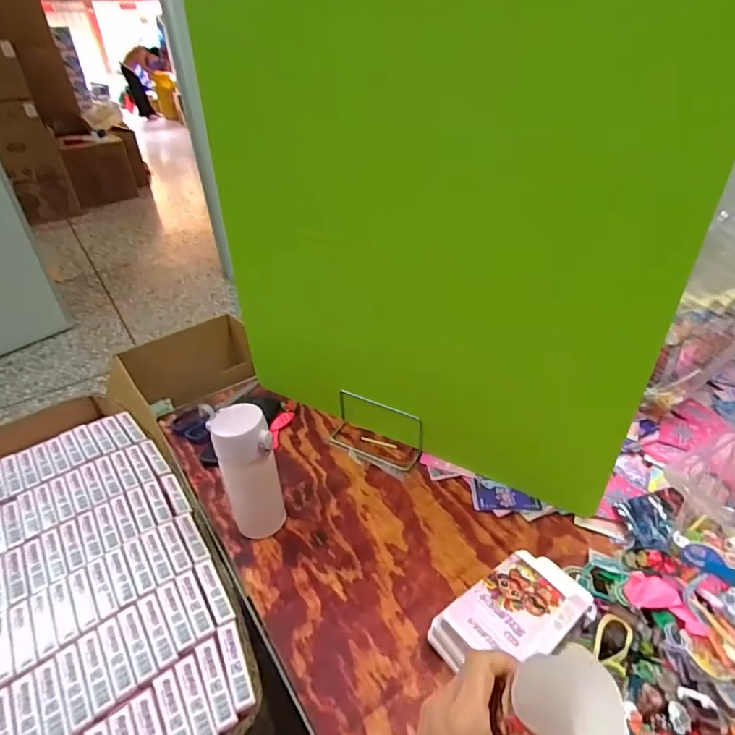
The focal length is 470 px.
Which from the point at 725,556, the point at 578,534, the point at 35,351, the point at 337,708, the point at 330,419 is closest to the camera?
the point at 337,708

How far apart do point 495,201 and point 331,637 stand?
0.870 m

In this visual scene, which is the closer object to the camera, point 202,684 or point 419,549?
point 202,684

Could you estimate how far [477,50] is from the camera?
0.940 m

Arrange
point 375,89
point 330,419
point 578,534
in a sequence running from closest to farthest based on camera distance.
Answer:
1. point 578,534
2. point 330,419
3. point 375,89

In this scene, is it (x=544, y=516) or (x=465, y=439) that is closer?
(x=544, y=516)

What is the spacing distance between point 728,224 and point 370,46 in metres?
0.731

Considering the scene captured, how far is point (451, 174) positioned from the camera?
3.208 feet

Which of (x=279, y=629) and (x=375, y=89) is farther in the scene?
(x=375, y=89)

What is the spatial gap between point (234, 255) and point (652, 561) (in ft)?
2.274

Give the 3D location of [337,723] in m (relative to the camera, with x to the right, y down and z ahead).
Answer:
(-0.030, 0.353, 0.465)

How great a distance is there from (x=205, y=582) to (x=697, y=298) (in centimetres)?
113.4

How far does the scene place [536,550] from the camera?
606 mm

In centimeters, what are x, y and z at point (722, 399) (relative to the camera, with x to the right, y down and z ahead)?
(60.6, 5.5, 80.0)

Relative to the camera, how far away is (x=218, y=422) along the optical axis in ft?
1.812

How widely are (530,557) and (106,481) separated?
1.984ft

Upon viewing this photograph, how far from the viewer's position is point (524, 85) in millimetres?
964

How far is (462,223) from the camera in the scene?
984 mm

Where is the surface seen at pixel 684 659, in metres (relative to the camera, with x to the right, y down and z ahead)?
(0.305, 0.280, 0.450)

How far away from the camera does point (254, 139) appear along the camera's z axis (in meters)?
0.745

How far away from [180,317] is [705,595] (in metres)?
2.190

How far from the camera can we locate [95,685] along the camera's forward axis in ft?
1.602

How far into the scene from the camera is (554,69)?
0.940 meters
